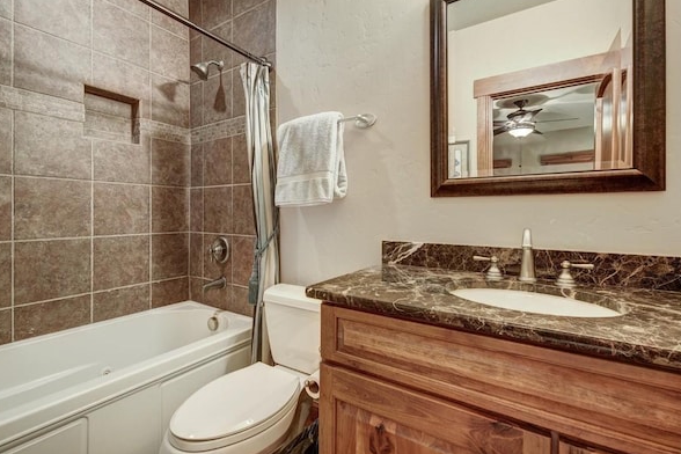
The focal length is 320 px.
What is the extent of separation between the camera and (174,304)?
83.6 inches

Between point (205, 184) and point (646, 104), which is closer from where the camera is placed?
point (646, 104)

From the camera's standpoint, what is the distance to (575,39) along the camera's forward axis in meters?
1.02

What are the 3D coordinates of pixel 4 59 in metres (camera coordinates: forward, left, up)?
(1.41, 1.52, 0.76)

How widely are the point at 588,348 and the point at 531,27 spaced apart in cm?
105

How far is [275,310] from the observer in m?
1.44

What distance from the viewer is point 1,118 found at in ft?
4.63

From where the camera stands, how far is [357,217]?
144 cm

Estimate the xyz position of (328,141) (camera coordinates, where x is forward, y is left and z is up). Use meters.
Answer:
(1.36, 0.05, 0.37)

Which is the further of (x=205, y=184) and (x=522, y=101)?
(x=205, y=184)

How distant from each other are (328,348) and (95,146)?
1727 millimetres

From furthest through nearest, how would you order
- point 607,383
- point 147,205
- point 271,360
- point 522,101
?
point 147,205 → point 271,360 → point 522,101 → point 607,383

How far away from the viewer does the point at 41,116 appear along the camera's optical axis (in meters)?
1.52

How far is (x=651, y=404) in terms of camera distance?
55 centimetres

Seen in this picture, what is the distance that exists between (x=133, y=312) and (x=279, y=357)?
108 cm

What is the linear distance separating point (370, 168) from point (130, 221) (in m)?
1.48

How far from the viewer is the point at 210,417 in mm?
1088

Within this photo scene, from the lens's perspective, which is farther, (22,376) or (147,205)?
(147,205)

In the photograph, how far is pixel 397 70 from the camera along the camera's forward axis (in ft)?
4.30

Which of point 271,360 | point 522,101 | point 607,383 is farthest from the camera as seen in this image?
point 271,360

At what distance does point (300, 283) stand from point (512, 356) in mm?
1124

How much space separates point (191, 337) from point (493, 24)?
223 cm

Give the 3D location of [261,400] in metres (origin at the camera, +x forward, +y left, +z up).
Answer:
(1.20, 0.30, -0.65)
